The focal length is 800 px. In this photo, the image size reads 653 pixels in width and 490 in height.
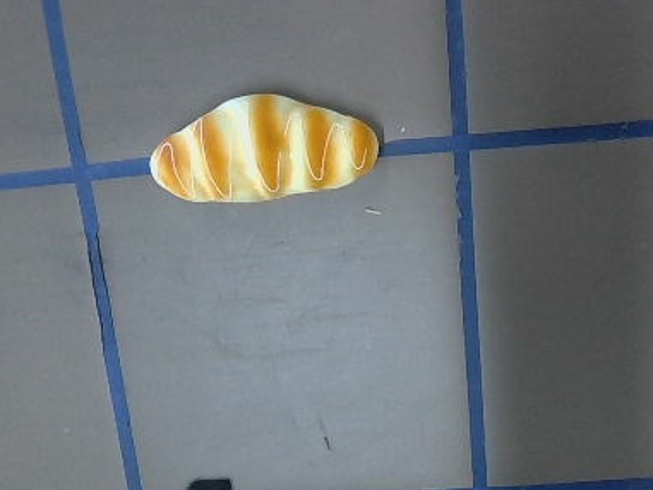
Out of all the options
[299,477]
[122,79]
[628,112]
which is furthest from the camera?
[299,477]

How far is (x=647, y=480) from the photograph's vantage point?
51.7 cm

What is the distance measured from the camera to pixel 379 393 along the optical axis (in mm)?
531

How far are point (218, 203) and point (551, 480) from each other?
28.9 cm

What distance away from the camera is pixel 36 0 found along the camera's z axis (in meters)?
0.514

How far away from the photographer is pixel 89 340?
55.1 centimetres

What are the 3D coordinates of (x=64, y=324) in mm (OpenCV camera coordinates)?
(-172, 53, 551)

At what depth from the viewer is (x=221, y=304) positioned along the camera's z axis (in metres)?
0.534

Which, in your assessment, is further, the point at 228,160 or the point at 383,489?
the point at 383,489

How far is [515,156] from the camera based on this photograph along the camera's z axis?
49.1cm

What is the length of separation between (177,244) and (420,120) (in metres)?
0.174

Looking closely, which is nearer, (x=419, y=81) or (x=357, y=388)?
(x=419, y=81)

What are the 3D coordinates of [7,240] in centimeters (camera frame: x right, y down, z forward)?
(-20.4, -0.2, 54.5)

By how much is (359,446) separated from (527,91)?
257 millimetres

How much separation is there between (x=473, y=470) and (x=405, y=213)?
0.599 feet

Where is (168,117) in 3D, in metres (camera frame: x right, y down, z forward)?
(-0.096, -0.078, 0.515)

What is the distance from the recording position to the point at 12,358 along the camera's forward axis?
1.840ft

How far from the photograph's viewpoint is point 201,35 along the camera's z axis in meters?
0.503

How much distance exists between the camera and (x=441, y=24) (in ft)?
1.583

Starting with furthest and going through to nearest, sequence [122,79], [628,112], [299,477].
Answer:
[299,477], [122,79], [628,112]

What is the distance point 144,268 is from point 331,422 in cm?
15.9

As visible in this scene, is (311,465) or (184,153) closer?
(184,153)

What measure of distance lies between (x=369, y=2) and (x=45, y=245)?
0.847 feet
